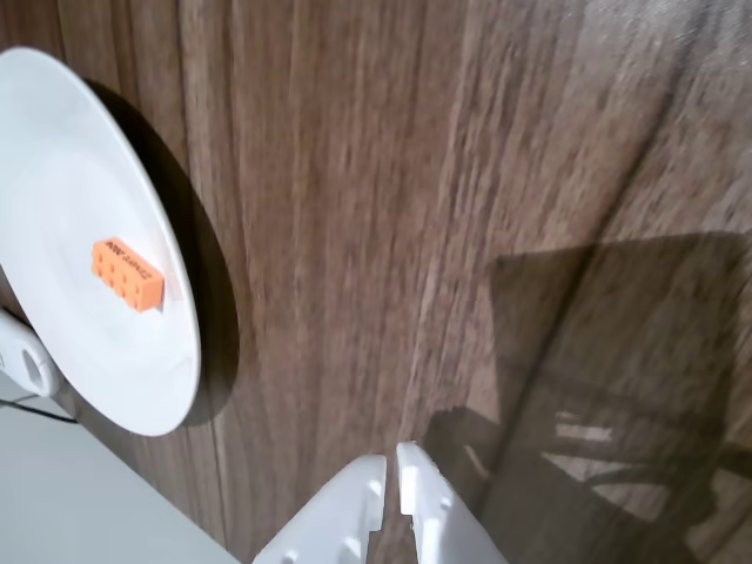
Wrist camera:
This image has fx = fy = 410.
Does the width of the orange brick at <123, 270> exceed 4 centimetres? no
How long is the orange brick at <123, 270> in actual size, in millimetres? about 42 millimetres
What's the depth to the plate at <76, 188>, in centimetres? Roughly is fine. about 21 centimetres
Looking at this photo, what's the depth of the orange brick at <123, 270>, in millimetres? about 187 millimetres
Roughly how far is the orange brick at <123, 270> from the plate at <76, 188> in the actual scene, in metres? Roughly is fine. about 0.06 metres
